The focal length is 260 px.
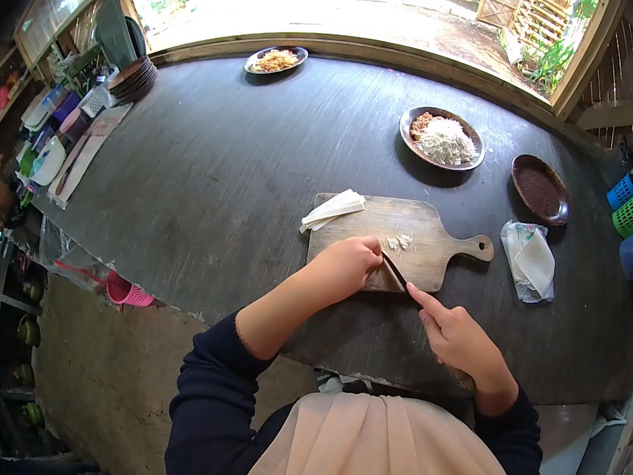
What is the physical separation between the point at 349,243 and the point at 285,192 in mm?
192

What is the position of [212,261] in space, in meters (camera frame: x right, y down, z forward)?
(-0.178, 0.039, 0.419)

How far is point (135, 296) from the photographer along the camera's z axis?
1204 mm

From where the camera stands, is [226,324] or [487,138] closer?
[226,324]

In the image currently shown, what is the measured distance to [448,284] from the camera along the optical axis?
0.379 m

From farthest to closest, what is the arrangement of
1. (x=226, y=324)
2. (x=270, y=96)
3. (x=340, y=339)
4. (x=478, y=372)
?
1. (x=270, y=96)
2. (x=340, y=339)
3. (x=226, y=324)
4. (x=478, y=372)

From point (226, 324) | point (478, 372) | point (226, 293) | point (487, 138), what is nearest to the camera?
point (478, 372)

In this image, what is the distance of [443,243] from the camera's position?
391mm

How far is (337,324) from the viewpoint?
368mm

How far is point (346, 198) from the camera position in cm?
42.6

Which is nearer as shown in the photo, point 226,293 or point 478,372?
point 478,372

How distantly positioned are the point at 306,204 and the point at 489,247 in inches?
13.17

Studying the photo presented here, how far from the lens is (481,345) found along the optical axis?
24.9cm

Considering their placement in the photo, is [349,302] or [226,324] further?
[349,302]

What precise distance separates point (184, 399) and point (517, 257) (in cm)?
55.8

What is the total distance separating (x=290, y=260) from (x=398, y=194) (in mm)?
224

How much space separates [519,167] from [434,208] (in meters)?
0.283

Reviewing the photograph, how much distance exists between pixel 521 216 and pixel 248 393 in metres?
0.586

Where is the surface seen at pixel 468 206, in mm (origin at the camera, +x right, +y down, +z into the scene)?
(288, -63, 433)

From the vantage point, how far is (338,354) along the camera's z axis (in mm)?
351

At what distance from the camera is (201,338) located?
0.310 m

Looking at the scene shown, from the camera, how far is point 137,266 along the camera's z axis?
0.428m

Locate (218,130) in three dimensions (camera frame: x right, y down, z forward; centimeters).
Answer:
(-24.0, -25.9, 55.8)
